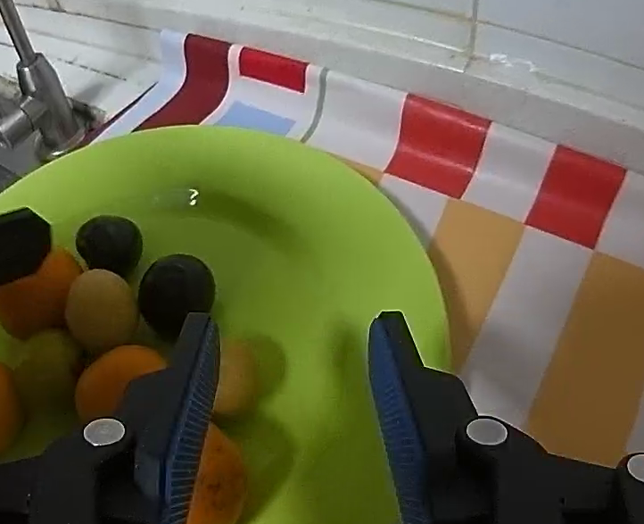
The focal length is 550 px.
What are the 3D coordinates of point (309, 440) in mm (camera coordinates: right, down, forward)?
(-3, 57, 170)

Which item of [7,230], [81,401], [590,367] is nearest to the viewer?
[7,230]

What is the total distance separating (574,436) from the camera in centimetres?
17.0

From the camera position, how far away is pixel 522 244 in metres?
0.221

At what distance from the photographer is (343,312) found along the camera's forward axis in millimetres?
195

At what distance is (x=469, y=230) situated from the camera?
228 millimetres

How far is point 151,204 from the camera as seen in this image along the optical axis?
0.778 ft

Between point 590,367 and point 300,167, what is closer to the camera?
point 590,367

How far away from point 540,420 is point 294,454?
0.276 feet

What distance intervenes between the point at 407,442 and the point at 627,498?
38mm

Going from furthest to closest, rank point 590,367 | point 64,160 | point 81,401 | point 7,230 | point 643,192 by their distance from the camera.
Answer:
1. point 64,160
2. point 643,192
3. point 590,367
4. point 81,401
5. point 7,230

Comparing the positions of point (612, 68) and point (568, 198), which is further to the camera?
point (568, 198)

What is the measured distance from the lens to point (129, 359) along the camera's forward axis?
0.166m

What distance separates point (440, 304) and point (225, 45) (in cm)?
18.8

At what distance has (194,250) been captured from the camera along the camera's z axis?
0.733 ft

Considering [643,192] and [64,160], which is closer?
[643,192]

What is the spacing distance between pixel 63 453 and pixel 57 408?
114 mm

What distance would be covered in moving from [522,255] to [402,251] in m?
0.057

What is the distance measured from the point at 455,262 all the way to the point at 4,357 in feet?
0.612

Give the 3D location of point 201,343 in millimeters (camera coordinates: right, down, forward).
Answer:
(-24, 17, 108)

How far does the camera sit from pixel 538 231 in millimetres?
225

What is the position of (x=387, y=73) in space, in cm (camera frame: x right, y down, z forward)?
(3.2, -8.8, 24.7)

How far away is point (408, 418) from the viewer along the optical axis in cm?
9.1
